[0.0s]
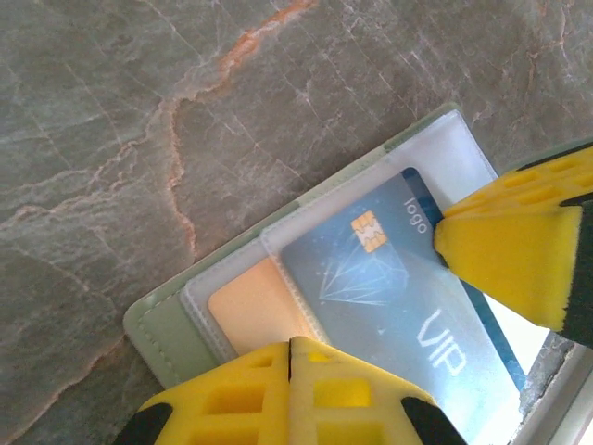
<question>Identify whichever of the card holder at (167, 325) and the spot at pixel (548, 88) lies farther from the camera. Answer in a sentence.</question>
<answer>Depth comparison of the card holder at (167, 325) and the spot at pixel (548, 88): the farther is the spot at pixel (548, 88).</answer>
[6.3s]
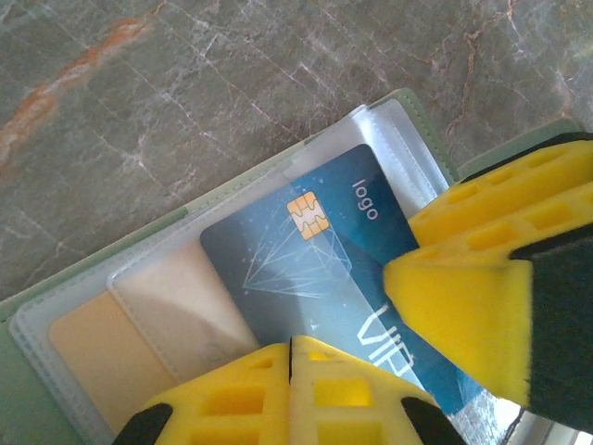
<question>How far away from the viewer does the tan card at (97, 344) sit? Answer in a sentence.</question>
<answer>Relative to the camera, the tan card at (97, 344) sits at a depth of 3in.</answer>
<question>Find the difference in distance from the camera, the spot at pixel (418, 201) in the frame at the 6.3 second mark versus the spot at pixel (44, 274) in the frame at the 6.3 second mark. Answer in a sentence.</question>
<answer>The spot at pixel (418, 201) in the frame at the 6.3 second mark is more remote from the camera than the spot at pixel (44, 274) in the frame at the 6.3 second mark by 2in.</answer>
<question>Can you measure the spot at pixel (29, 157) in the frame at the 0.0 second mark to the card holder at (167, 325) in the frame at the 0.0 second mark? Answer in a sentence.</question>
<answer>A string stretched from the spot at pixel (29, 157) in the frame at the 0.0 second mark to the card holder at (167, 325) in the frame at the 0.0 second mark would measure 2in.</answer>
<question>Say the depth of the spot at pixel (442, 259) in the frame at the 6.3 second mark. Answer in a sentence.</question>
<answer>Looking through the camera, the spot at pixel (442, 259) in the frame at the 6.3 second mark is about 3in away.</answer>
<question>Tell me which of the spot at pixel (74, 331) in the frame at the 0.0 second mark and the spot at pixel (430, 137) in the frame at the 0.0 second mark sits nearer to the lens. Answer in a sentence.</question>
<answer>Measured from the camera, the closer of the spot at pixel (74, 331) in the frame at the 0.0 second mark and the spot at pixel (430, 137) in the frame at the 0.0 second mark is the spot at pixel (74, 331) in the frame at the 0.0 second mark.</answer>
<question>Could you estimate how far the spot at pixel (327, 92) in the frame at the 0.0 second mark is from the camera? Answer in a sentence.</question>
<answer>The range from the camera to the spot at pixel (327, 92) in the frame at the 0.0 second mark is 5in.</answer>
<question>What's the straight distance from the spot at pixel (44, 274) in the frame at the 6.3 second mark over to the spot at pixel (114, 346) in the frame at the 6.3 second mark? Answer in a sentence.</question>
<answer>The actual distance between the spot at pixel (44, 274) in the frame at the 6.3 second mark and the spot at pixel (114, 346) in the frame at the 6.3 second mark is close to 1in.</answer>
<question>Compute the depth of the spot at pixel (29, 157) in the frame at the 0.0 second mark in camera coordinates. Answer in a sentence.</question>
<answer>The camera is separated from the spot at pixel (29, 157) in the frame at the 0.0 second mark by 3in.</answer>
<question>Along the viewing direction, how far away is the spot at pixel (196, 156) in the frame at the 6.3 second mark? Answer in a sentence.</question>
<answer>The distance from the camera to the spot at pixel (196, 156) in the frame at the 6.3 second mark is 4in.</answer>
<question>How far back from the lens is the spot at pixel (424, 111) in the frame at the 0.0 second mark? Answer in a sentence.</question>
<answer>The camera sees the spot at pixel (424, 111) in the frame at the 0.0 second mark at a depth of 6in.</answer>
